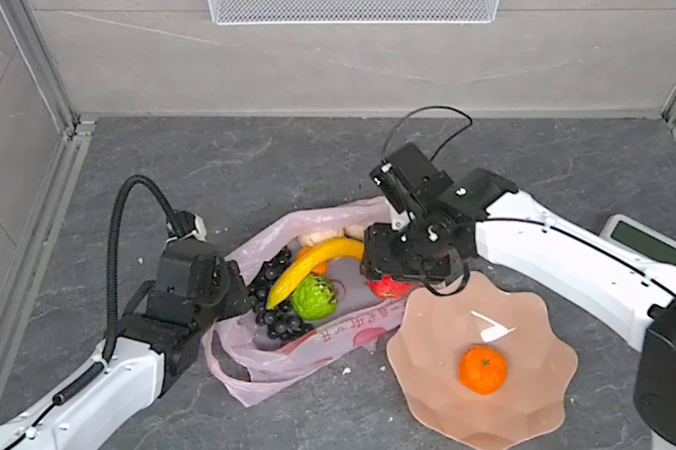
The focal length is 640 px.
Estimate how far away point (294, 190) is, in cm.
111.6
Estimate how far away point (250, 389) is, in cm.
81.8
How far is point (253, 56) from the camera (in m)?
1.160
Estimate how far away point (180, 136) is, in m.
1.211
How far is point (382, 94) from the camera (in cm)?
123.1
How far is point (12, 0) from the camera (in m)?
1.033
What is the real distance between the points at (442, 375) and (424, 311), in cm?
9.2
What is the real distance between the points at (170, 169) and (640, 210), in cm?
83.0
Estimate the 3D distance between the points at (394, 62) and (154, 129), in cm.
47.4
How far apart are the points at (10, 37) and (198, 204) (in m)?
0.426
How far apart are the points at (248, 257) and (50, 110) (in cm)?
58.0
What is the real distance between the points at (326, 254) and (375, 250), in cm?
18.4
